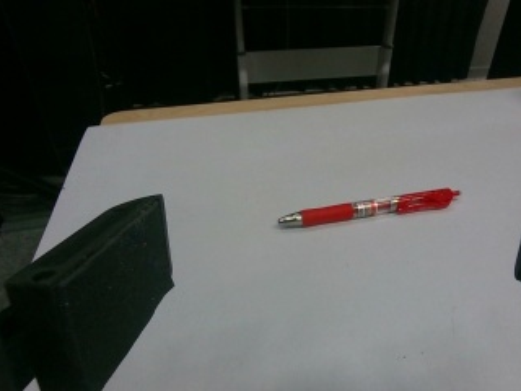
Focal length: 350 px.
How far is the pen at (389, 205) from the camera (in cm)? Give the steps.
True span ≈ 14.0 cm
Edge pixels: (278, 222), (454, 196)
Span in the image = √((454 - 278)² + (222 - 196)²) = 178 px
Distance = focal length × true span / span in the image = 350 × 14.0 / 178 = 27.5 cm
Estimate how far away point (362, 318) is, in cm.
19.4
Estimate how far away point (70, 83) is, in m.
1.16
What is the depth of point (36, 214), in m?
1.26
